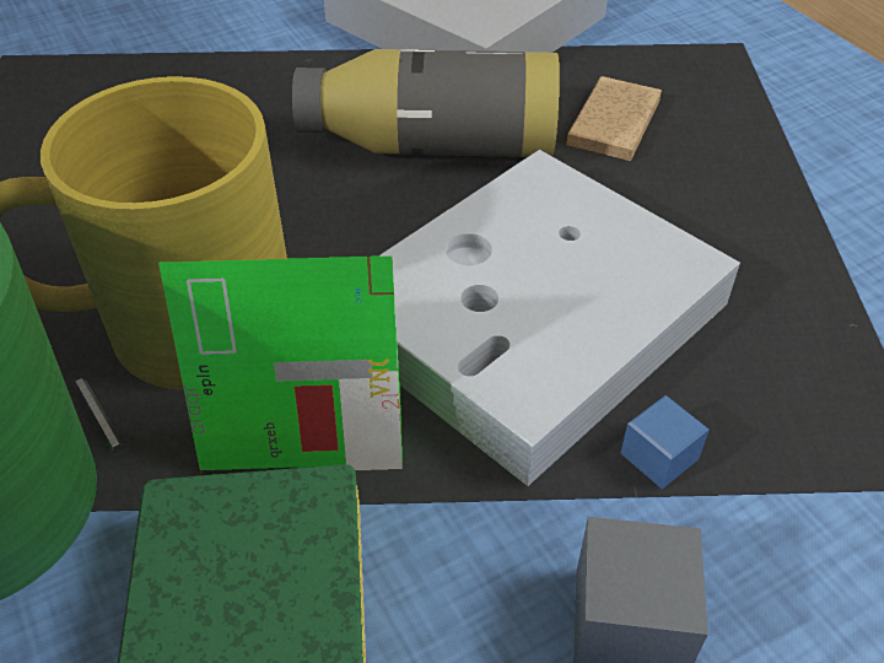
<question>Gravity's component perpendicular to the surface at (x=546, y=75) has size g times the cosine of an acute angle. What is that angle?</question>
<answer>23°</answer>
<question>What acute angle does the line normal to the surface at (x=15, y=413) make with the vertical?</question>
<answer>87°</answer>
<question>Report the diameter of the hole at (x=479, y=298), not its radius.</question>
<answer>1.5 cm</answer>
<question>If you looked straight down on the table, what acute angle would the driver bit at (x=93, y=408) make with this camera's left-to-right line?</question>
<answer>55°</answer>
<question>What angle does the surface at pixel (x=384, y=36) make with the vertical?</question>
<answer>0°</answer>
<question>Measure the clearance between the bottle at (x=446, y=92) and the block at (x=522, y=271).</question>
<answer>1.0 cm</answer>
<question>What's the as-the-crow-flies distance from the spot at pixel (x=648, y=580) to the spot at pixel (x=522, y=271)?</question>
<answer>14.0 cm</answer>
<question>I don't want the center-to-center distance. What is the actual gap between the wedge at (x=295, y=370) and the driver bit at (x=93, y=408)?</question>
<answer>2.9 cm</answer>
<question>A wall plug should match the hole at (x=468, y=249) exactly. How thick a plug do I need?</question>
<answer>1.9 cm</answer>
